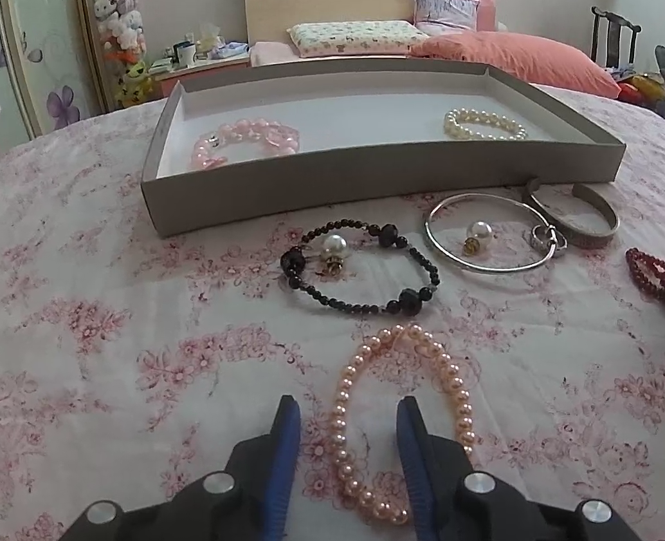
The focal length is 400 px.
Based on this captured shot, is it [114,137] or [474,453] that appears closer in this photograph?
[474,453]

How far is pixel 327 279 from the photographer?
17.2 cm

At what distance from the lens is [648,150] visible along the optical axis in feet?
1.073

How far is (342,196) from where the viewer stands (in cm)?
20.9

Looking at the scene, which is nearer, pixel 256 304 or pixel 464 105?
pixel 256 304

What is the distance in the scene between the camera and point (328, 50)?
5.309 ft

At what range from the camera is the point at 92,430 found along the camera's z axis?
11.8cm

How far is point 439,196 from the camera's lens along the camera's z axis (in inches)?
8.73

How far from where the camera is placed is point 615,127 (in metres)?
0.366

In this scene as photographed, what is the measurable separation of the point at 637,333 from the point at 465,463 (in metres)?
0.135

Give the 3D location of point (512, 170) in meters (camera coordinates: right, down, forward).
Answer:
(0.110, -0.064, 0.222)

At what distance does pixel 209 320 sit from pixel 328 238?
6.3cm

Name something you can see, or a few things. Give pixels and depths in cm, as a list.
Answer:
- flowery bedspread [29,384]: 13.0 cm

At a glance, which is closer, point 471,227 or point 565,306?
point 565,306

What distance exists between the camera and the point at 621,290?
0.167 meters

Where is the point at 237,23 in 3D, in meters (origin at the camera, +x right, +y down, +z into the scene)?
(-0.527, -1.370, 1.828)

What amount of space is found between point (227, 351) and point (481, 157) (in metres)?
0.171

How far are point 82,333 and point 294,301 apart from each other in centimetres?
9.9
